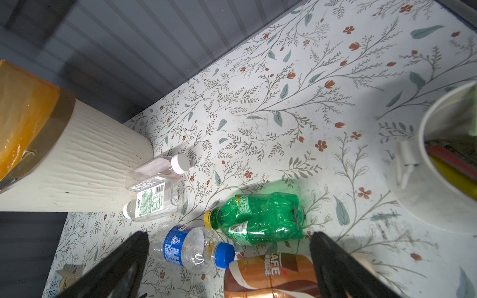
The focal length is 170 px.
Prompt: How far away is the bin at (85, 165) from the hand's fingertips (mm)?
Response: 379 millimetres

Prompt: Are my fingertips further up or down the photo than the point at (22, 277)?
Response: up

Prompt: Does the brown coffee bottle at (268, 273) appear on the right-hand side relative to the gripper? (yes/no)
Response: yes

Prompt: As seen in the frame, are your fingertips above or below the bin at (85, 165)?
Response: below

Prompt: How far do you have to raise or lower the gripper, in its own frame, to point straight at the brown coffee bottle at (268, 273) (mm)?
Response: down: 118 millimetres

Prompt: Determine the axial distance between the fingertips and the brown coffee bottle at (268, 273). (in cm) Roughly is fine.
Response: 5 centimetres

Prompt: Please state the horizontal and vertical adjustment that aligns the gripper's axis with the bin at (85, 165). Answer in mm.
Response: left: 296 millimetres, then down: 94 millimetres

